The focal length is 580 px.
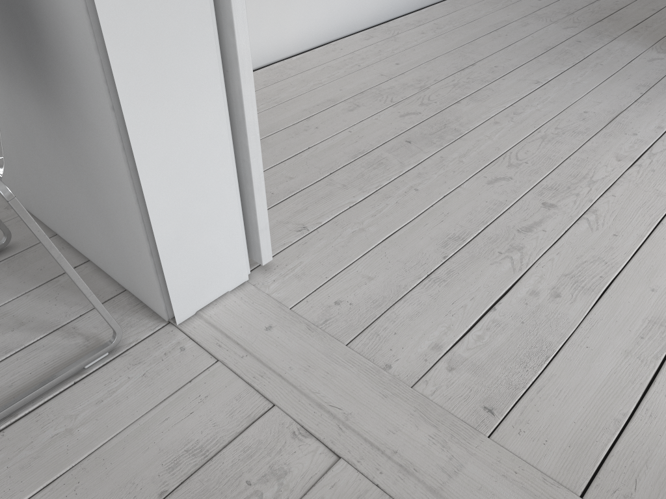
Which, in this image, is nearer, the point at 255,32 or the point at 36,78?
the point at 36,78

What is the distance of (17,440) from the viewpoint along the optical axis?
1064 mm

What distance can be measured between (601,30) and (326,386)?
264 centimetres

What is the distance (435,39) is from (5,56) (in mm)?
2120

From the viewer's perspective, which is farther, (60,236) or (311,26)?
(311,26)

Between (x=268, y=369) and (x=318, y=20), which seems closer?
(x=268, y=369)

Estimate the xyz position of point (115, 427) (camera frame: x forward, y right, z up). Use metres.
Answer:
(1.08, -0.41, -0.34)

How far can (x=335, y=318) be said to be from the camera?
130 cm

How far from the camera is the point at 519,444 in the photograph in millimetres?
1037

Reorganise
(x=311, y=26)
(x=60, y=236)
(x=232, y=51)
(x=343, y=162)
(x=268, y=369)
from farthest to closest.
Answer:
(x=311, y=26) > (x=343, y=162) > (x=60, y=236) > (x=268, y=369) > (x=232, y=51)

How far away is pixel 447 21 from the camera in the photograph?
122 inches

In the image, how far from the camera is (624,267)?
1445 mm

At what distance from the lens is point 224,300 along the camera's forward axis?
135cm

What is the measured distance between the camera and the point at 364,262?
4.80 feet

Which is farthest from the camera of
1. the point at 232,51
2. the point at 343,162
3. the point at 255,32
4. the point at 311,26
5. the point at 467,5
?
the point at 467,5

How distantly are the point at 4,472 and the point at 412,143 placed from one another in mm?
1485

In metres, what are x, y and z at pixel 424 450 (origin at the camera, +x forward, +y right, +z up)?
(1.02, 0.16, -0.36)

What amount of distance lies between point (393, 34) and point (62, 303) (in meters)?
2.21

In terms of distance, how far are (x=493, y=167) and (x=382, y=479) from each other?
1.16 metres

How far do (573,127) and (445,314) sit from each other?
111 centimetres

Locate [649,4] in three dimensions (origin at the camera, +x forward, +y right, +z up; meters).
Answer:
(3.28, 1.80, 1.38)

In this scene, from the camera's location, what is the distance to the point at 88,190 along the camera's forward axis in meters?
1.26

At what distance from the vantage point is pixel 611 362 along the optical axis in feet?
3.89
